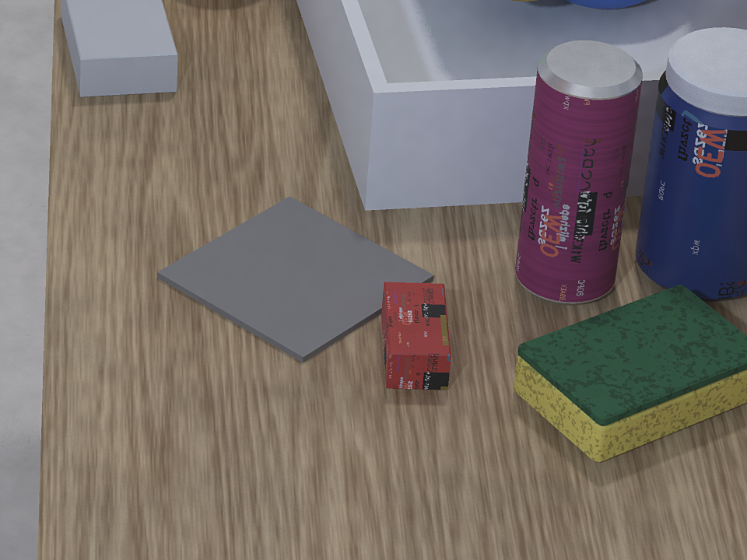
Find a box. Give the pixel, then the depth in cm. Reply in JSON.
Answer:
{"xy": [415, 336], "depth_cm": 150.1}

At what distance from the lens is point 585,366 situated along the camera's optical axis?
1.478m

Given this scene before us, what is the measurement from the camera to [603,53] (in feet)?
4.986

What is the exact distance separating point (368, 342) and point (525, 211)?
10.8 cm

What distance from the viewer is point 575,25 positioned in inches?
70.87

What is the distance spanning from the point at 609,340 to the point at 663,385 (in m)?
0.042

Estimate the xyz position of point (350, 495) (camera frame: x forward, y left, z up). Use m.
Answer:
(1.432, 0.011, -0.103)

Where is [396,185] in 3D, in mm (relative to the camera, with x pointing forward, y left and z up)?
(1624, -12, 51)

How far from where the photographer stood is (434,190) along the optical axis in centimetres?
163.1

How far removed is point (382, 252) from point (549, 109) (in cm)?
13.9

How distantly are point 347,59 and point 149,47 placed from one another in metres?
0.123

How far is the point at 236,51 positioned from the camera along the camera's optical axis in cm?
175.6

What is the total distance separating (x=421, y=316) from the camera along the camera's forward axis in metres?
1.515

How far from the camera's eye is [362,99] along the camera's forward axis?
1620 millimetres

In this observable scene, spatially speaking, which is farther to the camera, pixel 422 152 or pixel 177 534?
pixel 422 152

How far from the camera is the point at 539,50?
5.820 ft

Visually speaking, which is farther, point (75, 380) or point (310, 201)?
point (310, 201)

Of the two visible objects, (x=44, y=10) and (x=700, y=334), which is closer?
(x=700, y=334)
